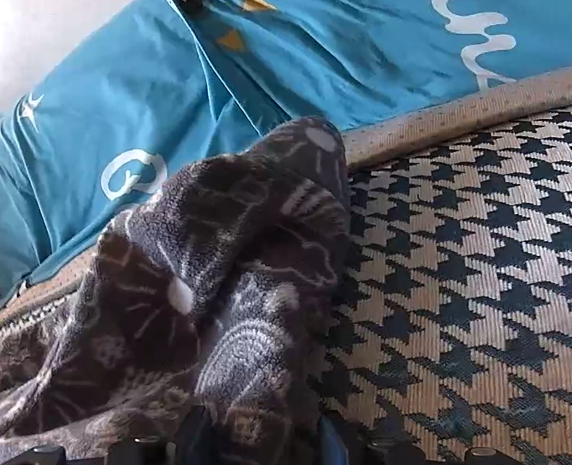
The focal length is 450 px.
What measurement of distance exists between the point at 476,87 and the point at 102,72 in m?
0.276

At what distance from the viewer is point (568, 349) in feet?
0.429

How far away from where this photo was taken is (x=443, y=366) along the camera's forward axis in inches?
6.07

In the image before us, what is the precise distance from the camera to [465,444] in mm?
130

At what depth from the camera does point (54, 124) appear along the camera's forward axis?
0.376 meters

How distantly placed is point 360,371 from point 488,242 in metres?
0.077

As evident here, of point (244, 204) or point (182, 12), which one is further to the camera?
point (182, 12)

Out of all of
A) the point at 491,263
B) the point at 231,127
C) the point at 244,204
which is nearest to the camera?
the point at 491,263

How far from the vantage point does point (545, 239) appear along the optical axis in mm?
167

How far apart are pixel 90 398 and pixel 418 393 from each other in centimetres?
14.2

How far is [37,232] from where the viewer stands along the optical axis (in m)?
0.439

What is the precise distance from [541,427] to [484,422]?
0.065ft

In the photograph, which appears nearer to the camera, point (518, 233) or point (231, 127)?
point (518, 233)

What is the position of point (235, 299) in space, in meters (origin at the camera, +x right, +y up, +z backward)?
(-0.021, -0.027, -0.186)

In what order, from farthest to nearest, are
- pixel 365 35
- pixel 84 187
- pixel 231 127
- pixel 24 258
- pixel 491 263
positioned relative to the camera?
pixel 24 258
pixel 84 187
pixel 231 127
pixel 365 35
pixel 491 263

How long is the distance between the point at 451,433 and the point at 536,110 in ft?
0.603

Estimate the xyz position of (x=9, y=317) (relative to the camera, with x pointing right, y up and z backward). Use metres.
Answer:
(-0.314, -0.086, -0.451)

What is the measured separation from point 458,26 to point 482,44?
1.8cm

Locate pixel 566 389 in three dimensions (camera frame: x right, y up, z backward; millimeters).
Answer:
(91, -46, -122)

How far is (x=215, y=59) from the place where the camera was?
294 mm

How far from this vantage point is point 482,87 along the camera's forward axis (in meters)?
0.260

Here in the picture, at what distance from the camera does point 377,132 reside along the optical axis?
28.1cm

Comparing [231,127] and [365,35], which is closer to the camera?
[365,35]
